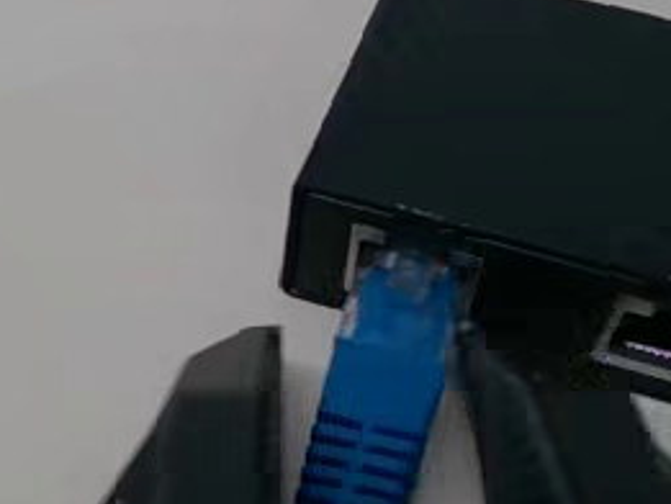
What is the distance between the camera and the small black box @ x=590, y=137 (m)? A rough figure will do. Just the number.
0.11
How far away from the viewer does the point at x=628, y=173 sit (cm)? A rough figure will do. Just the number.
11
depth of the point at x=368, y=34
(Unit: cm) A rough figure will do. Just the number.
12
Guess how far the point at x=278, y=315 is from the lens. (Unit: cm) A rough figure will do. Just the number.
12
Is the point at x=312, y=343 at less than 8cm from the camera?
No
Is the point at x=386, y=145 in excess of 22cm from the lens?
No
